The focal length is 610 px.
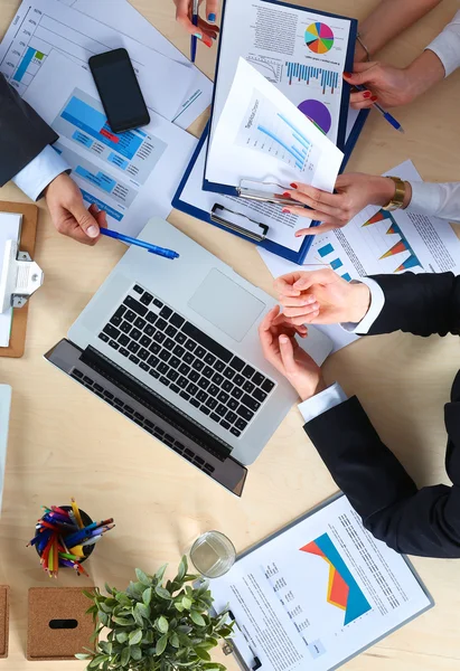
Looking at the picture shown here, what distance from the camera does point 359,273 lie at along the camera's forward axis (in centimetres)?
109

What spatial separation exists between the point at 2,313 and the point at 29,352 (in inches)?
3.1

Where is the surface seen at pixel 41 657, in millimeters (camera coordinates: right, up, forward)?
(-287, -491, 928)

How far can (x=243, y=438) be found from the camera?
3.37 ft

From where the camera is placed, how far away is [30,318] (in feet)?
3.41

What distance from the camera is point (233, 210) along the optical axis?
42.2 inches

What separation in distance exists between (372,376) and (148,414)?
40 cm

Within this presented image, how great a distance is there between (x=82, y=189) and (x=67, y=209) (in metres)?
0.06

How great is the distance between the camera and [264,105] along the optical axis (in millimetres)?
899

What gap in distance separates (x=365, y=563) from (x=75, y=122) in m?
0.92

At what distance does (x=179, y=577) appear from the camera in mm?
859

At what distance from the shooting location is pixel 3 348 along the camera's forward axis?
40.5 inches

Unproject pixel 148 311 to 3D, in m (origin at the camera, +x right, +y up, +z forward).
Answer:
(-0.14, 0.04, 1.03)

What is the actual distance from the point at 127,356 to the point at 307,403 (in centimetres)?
31

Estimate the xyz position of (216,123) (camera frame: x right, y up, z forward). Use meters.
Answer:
(-0.02, 0.35, 1.02)

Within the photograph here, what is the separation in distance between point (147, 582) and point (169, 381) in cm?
32

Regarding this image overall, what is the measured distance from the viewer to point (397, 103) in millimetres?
1087

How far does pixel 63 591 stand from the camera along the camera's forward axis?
3.09 ft
